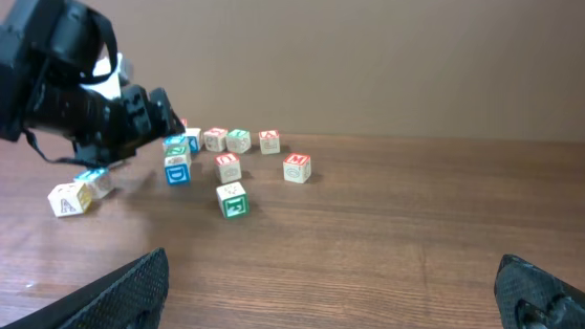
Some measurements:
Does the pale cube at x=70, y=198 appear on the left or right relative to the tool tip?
left
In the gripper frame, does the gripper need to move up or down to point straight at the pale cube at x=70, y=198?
down
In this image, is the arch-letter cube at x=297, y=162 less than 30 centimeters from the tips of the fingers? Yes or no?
No
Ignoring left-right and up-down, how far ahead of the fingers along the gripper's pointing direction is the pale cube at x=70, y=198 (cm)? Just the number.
27
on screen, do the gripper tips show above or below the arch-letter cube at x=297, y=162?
Below
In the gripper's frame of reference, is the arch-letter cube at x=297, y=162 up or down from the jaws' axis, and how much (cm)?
down: 15
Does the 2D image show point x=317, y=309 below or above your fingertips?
Below
